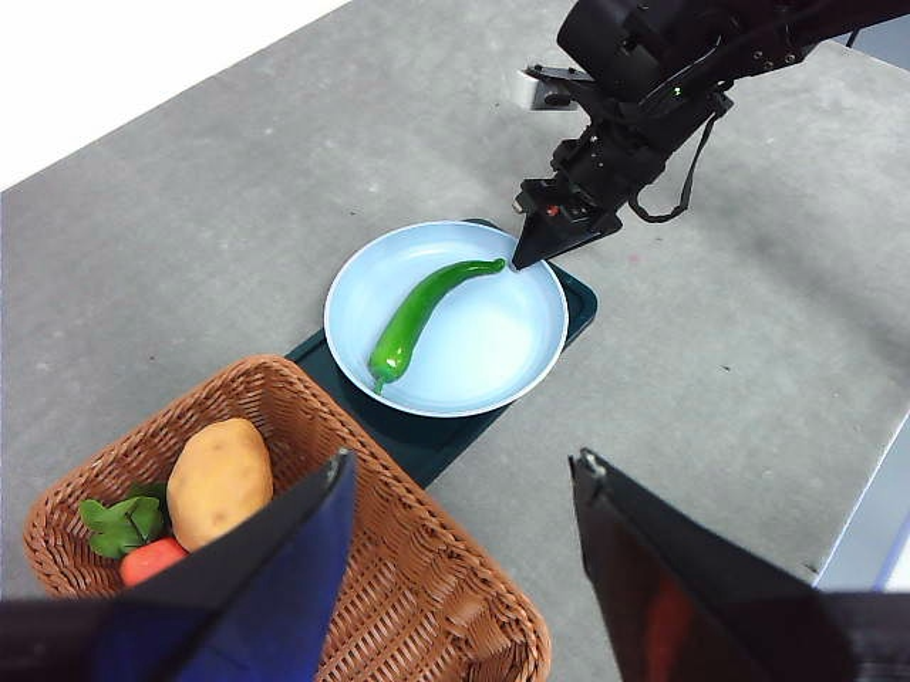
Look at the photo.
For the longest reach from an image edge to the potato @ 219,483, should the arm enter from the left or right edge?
Right
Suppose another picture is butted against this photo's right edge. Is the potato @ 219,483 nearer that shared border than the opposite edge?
No
